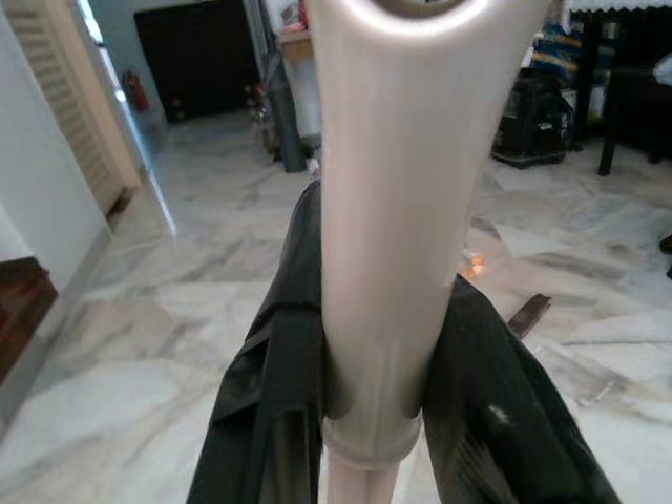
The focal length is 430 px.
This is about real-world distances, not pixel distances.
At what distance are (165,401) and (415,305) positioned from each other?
44.92 inches

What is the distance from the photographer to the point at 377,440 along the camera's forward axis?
0.09 meters

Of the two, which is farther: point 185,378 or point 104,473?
point 185,378

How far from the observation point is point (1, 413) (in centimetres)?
103.6

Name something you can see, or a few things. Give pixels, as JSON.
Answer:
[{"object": "pale broom handle", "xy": [394, 210]}]

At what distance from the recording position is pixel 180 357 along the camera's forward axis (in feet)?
3.86

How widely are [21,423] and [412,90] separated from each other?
135.2 cm

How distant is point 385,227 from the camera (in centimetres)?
5.8

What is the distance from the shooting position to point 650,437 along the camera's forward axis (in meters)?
0.84

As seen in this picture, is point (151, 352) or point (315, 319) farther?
point (151, 352)

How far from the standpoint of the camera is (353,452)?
0.296 feet

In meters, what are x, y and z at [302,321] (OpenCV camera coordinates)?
(-0.006, 0.012, 0.072)

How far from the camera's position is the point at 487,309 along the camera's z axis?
0.08 metres

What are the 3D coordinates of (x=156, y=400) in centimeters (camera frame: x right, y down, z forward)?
(-45.4, 37.2, 105.3)

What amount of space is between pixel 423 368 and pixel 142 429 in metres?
1.10

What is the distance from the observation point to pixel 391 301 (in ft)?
0.20

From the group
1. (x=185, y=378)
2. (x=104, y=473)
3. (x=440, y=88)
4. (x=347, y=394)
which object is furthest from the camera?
(x=185, y=378)

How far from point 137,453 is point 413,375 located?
1.07 meters
